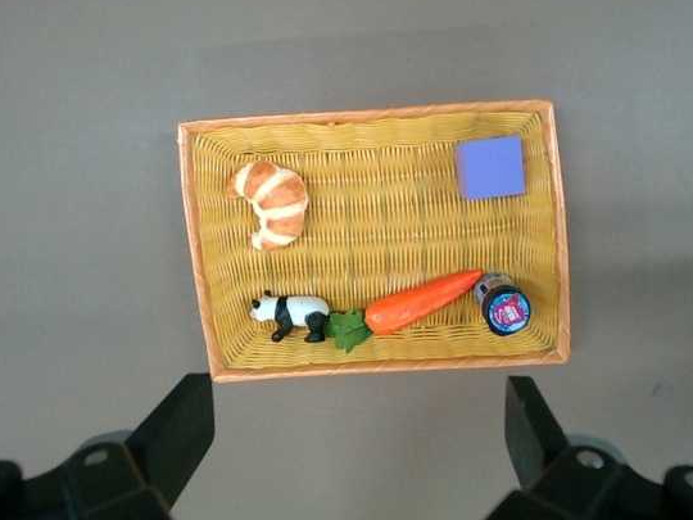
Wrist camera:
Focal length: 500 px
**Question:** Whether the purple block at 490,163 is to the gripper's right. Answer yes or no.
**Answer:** yes

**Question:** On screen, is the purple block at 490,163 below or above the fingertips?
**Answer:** The purple block at 490,163 appears above the fingertips in the image.

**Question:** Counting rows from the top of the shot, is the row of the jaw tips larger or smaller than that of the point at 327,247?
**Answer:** The row number is larger for the jaw tips.

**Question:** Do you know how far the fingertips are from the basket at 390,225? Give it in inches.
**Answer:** About 16.7 inches from the basket at 390,225.

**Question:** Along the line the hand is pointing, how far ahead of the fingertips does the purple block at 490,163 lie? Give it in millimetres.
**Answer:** 362 millimetres in the pointing direction.

